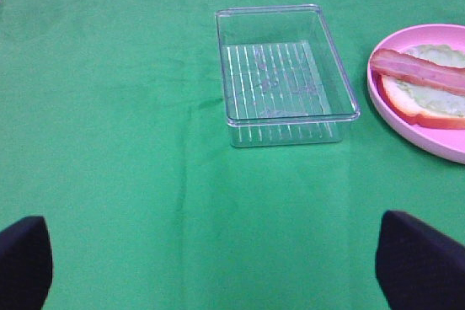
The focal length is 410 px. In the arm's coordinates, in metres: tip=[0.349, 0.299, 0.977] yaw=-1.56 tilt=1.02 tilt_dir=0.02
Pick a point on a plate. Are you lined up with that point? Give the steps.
Plate: at (456, 145)
Where the gripper would land if lowered straight down: below the picture
Offset right in the picture ≈ 0.257 m
Offset up in the picture ≈ 0.209 m
Picture right, in the arm's axes = (cos(yaw), sin(yaw)) = (cos(-1.56), sin(-1.56)) = (0.011, -1.000)
Picture up, in the arm's axes = (-sin(yaw), cos(yaw)) = (1.000, 0.011)
Move = offset right × picture right + offset up × picture up = 0.257 × (0.011, -1.000) + 0.209 × (1.000, 0.011) = (0.212, -0.255) m
New position = tip + move = (0.349, 0.299) + (0.212, -0.255) = (0.561, 0.044) m
Distance to move = √(0.212² + (-0.255)²) = 0.332 m
Lined up (within 0.02 m)? 0.332 ≥ 0.02, so no
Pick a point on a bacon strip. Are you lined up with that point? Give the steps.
Bacon strip: at (387, 62)
Where the gripper would land if lowered straight down: below the picture
Offset right in the picture ≈ 0.203 m
Offset up in the picture ≈ 0.311 m
Picture right, in the arm's axes = (cos(yaw), sin(yaw)) = (cos(-1.56), sin(-1.56)) = (0.011, -1.000)
Picture up, in the arm's axes = (-sin(yaw), cos(yaw)) = (1.000, 0.011)
Move = offset right × picture right + offset up × picture up = 0.203 × (0.011, -1.000) + 0.311 × (1.000, 0.011) = (0.313, -0.200) m
New position = tip + move = (0.349, 0.299) + (0.313, -0.200) = (0.662, 0.099) m
Distance to move = √(0.313² + (-0.200)²) = 0.371 m
Lined up (within 0.02 m)? 0.371 ≥ 0.02, so no
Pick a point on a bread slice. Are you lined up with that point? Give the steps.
Bread slice: at (395, 97)
Where the gripper would land if lowered straight down: below the picture
Offset right in the picture ≈ 0.202 m
Offset up in the picture ≈ 0.264 m
Picture right, in the arm's axes = (cos(yaw), sin(yaw)) = (cos(-1.56), sin(-1.56)) = (0.011, -1.000)
Picture up, in the arm's axes = (-sin(yaw), cos(yaw)) = (1.000, 0.011)
Move = offset right × picture right + offset up × picture up = 0.202 × (0.011, -1.000) + 0.264 × (1.000, 0.011) = (0.266, -0.199) m
New position = tip + move = (0.349, 0.299) + (0.266, -0.199) = (0.615, 0.100) m
Distance to move = √(0.266² + (-0.199)²) = 0.332 m
Lined up (within 0.02 m)? 0.332 ≥ 0.02, so no
